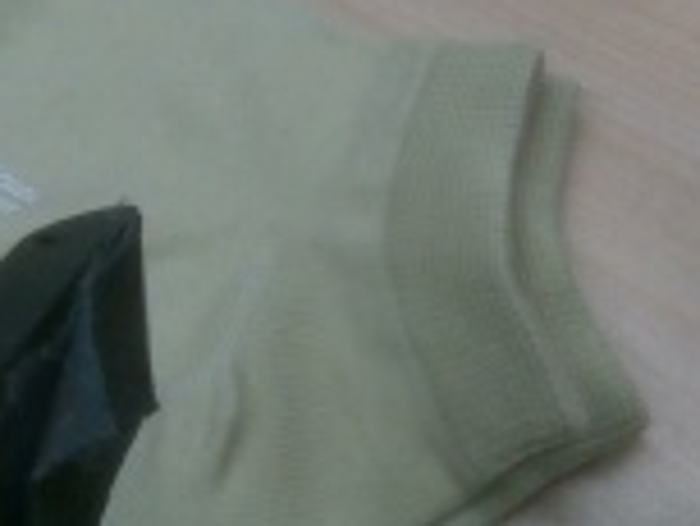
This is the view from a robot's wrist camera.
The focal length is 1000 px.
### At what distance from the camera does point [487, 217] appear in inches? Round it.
6 inches

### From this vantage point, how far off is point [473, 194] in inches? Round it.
6 inches

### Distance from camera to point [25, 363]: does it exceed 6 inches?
no

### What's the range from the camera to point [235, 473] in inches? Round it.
6 inches

